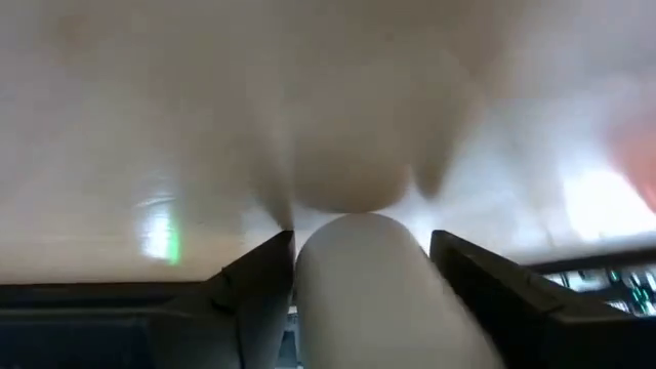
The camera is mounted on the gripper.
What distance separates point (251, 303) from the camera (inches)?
2.6
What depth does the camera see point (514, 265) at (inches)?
3.0
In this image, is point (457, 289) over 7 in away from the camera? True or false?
False.
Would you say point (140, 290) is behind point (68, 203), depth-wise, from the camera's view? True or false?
True.
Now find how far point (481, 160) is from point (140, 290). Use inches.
7.2
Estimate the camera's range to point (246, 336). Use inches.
2.5
